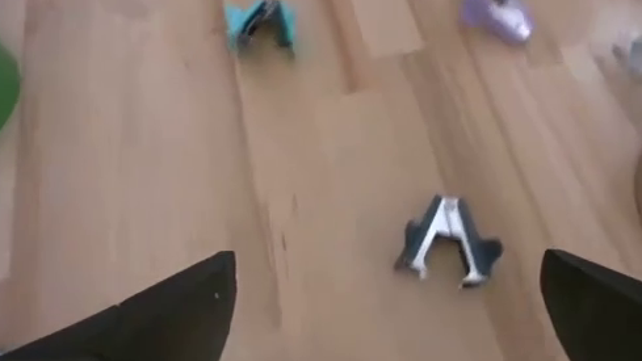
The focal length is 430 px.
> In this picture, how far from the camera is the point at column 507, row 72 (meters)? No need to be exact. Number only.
0.29
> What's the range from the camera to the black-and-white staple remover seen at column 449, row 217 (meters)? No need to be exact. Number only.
0.23
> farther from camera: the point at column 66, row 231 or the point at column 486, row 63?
point at column 486, row 63
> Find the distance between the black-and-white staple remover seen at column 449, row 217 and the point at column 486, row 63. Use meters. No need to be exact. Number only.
0.13
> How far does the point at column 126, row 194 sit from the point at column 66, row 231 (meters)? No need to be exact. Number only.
0.04
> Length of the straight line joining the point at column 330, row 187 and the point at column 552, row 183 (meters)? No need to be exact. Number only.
0.14
